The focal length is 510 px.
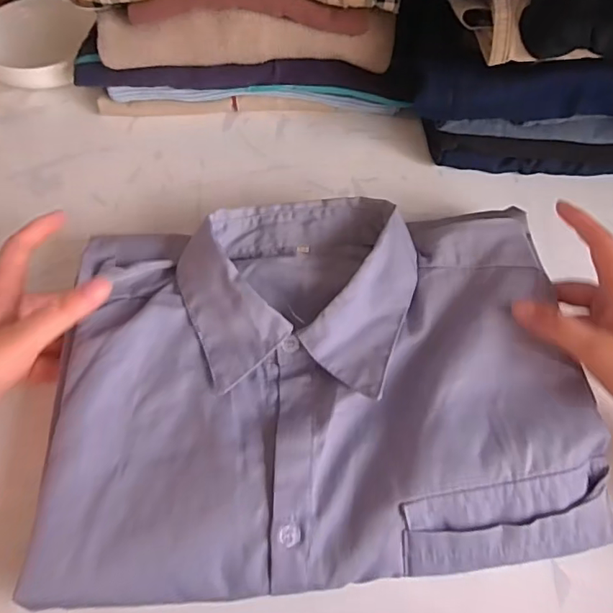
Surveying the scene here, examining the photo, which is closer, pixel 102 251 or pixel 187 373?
pixel 187 373

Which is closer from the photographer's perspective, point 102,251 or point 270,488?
point 270,488

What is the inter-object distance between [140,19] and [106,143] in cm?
11.5

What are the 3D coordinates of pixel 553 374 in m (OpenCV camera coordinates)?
(0.157, 0.042, 0.319)

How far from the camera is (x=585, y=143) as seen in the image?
406 millimetres

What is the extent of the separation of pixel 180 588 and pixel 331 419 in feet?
0.383

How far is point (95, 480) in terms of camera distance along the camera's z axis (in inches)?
12.15

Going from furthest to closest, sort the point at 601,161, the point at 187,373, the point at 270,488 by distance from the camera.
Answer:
1. the point at 601,161
2. the point at 187,373
3. the point at 270,488

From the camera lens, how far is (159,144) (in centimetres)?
46.4

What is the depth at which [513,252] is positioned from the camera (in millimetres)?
356

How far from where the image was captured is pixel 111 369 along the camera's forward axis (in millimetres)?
332

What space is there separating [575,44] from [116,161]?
37.4 cm

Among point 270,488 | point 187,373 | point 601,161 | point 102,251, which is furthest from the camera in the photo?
point 601,161

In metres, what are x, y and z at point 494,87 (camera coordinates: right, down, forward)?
(0.141, -0.164, 0.360)

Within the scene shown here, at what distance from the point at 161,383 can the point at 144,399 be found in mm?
13

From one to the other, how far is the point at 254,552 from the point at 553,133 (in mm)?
379

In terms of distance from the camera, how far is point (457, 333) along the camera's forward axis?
0.335 metres

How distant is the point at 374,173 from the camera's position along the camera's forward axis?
1.473 feet

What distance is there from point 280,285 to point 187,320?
0.219ft

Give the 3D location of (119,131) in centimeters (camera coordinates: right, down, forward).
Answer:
(-17.0, -16.2, 47.0)

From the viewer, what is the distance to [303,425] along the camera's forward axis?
31.5 centimetres

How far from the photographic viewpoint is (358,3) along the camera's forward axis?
38.1 cm

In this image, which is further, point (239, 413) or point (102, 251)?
point (102, 251)
